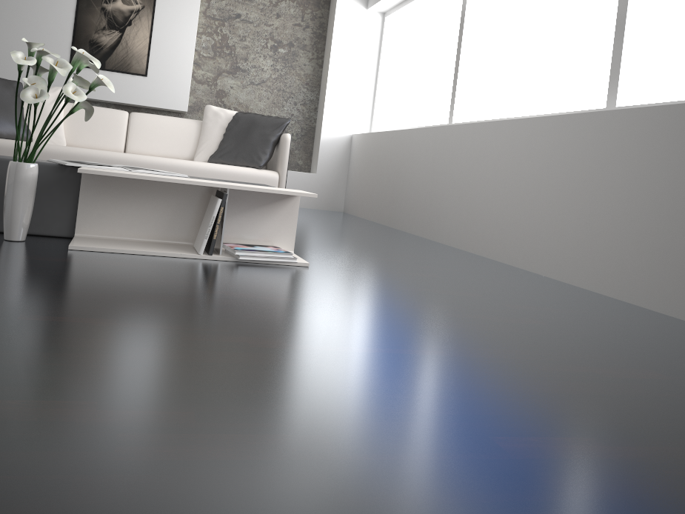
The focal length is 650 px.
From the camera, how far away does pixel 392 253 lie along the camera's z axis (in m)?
3.73

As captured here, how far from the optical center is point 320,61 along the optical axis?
718cm

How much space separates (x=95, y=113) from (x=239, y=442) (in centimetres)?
429

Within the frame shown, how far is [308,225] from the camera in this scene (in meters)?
4.93

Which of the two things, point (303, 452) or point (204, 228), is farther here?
point (204, 228)

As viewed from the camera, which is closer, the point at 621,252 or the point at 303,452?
the point at 303,452

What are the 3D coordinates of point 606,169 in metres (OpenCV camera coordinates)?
(1.26, -0.42, 3.09)

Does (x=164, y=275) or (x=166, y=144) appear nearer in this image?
(x=164, y=275)

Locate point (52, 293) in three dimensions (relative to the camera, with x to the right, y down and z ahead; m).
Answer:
(-0.78, 0.10, 1.78)

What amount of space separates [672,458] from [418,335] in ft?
2.47

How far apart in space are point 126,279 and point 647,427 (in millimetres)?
1512

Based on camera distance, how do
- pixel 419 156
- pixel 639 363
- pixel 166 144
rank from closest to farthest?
pixel 639 363, pixel 166 144, pixel 419 156

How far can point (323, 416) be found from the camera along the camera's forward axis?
1.15 m

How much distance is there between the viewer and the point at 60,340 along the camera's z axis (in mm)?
1384

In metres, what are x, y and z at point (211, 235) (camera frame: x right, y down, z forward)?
(-0.55, -0.09, 2.73)

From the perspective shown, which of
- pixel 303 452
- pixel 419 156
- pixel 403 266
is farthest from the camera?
pixel 419 156

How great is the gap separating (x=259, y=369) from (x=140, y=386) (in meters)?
0.26

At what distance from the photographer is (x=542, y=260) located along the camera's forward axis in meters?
3.56

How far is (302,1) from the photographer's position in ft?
23.0

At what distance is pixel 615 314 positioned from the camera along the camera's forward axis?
2.58 metres

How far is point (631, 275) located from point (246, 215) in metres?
1.73

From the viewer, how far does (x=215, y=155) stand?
4.77m

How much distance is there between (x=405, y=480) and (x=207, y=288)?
1.28m
